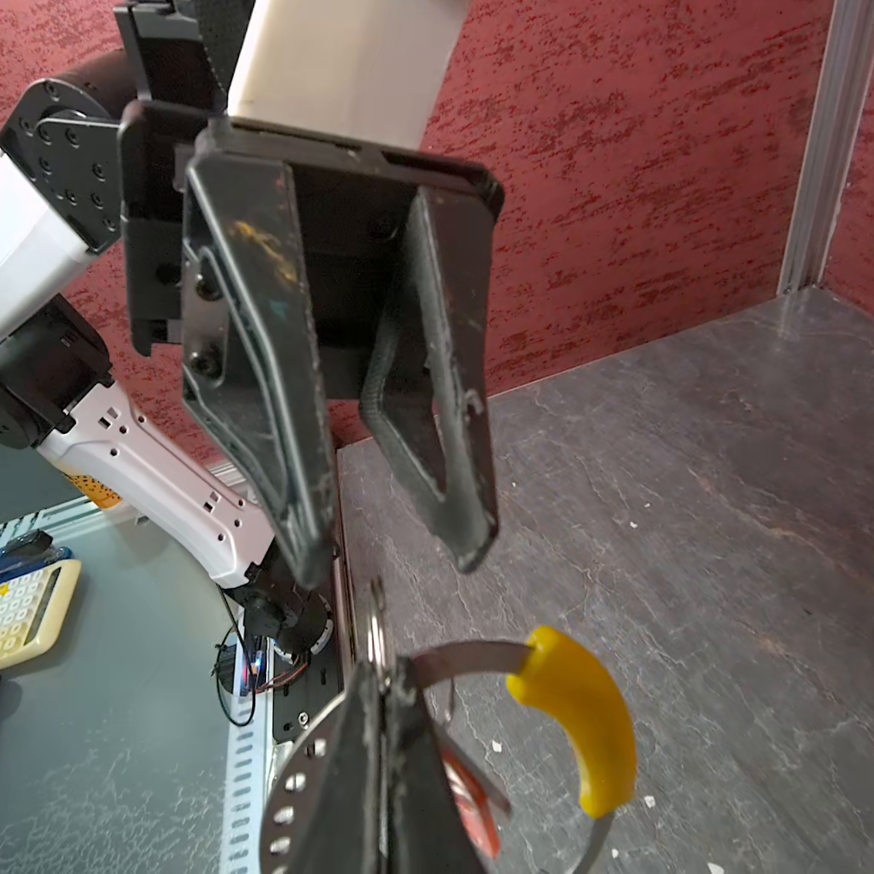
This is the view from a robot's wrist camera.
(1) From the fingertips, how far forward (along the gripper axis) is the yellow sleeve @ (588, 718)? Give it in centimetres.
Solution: Roughly 1.8 centimetres.
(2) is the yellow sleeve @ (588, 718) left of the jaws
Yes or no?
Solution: No.
